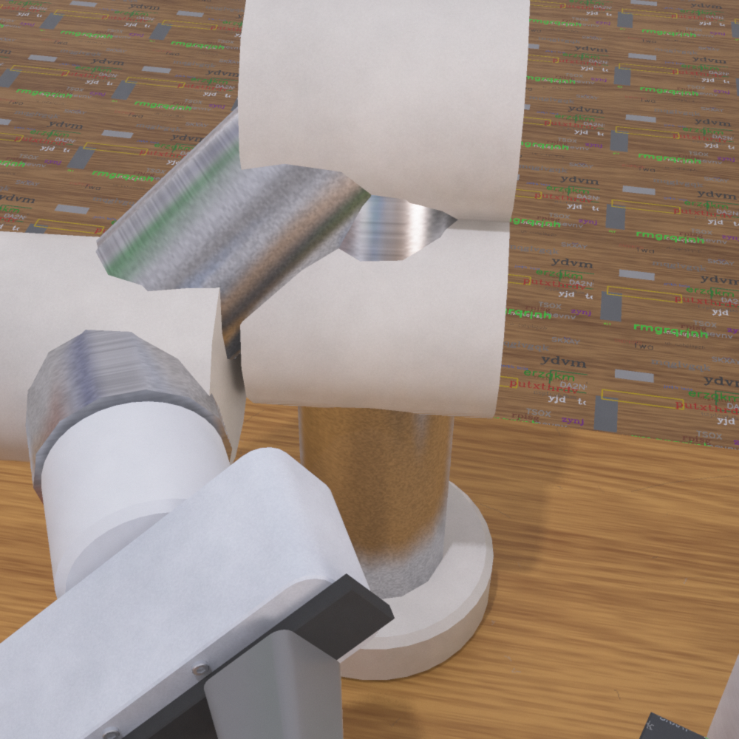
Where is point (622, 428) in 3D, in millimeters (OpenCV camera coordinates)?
(335, 79, 1586)

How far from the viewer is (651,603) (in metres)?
0.627

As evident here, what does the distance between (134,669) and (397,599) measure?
0.840 feet

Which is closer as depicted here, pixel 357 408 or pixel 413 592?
pixel 357 408

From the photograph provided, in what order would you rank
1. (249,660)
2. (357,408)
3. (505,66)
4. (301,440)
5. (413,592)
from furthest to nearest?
1. (413,592)
2. (301,440)
3. (357,408)
4. (505,66)
5. (249,660)

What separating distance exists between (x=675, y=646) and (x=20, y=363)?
0.359 metres

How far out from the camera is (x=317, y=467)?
536 millimetres

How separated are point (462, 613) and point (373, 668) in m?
0.051

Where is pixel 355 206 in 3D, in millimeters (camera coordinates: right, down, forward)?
(-5, -60, 444)

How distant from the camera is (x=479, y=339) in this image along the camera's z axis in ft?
1.485

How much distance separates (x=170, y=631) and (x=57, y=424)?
3.94 inches

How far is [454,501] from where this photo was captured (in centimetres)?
63.1

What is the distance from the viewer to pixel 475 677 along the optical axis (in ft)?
1.949

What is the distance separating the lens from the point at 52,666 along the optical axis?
0.365m

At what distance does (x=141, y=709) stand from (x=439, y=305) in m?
0.188

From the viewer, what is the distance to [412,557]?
570mm

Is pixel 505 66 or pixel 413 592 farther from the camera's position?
pixel 413 592

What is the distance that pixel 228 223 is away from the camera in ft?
1.439

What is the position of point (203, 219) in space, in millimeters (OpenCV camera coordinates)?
(-61, -55, 440)

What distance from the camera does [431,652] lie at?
22.94 inches

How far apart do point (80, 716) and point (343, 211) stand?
0.201 metres

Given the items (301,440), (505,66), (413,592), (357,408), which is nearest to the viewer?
(505,66)

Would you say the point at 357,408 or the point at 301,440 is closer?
the point at 357,408
